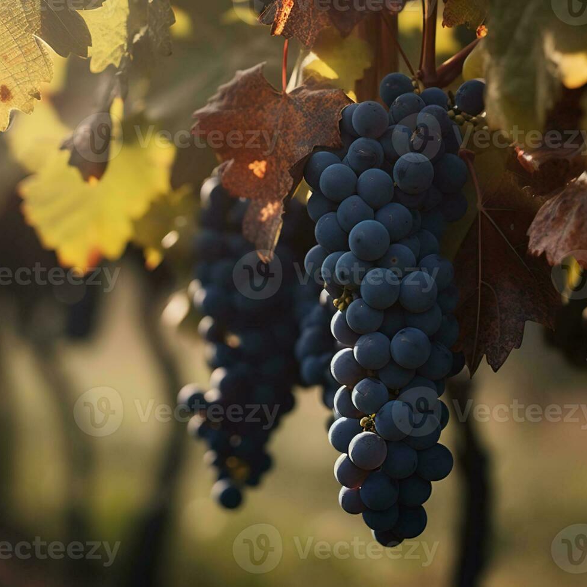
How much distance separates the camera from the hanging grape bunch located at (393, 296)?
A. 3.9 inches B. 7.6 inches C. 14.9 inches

C.

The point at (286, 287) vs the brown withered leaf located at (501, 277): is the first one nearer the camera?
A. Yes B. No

B.

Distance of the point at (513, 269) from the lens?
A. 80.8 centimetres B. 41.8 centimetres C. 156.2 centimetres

B.

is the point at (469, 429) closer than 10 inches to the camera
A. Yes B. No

B.

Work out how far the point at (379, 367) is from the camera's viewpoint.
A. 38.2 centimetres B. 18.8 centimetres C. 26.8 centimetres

A.

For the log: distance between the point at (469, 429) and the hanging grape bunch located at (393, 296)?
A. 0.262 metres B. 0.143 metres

A.

